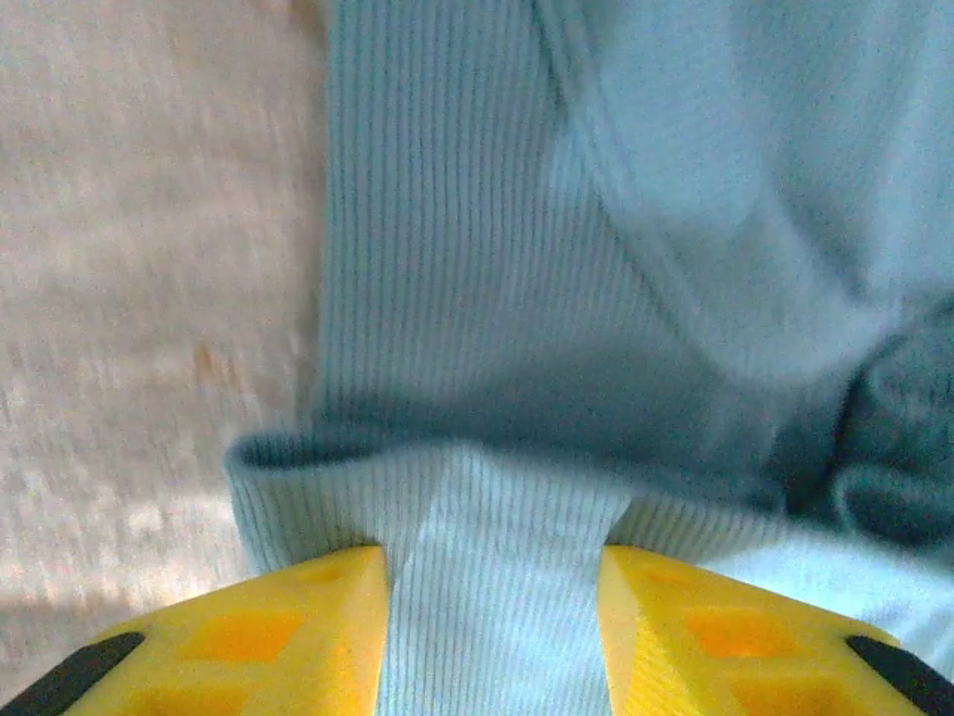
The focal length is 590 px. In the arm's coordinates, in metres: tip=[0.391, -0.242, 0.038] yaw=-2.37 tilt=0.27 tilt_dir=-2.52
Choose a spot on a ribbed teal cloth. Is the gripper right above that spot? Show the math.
Ribbed teal cloth: at (634, 231)
Going straight down, the gripper lands at: (483, 551)
Gap right in the picture ≈ 0.028 m
Gap up in the picture ≈ 0.050 m
Picture right, in the arm's axes = (cos(yaw), sin(yaw)) = (cos(-2.37), sin(-2.37)) = (-0.717, -0.697)
Picture up, in the arm's axes = (-sin(yaw), cos(yaw)) = (0.697, -0.717)
Move = gap right × picture right + gap up × picture up = 0.028 × (-0.717, -0.697) + 0.050 × (0.697, -0.717) = (0.015, -0.055) m
Target = tip + move = (0.391, -0.242) + (0.015, -0.055) = (0.406, -0.297) m
Length of the move = √(0.015² + (-0.055)²) = 0.057 m
Lined up (within 0.02 m)? 0.057 ≥ 0.02, so no
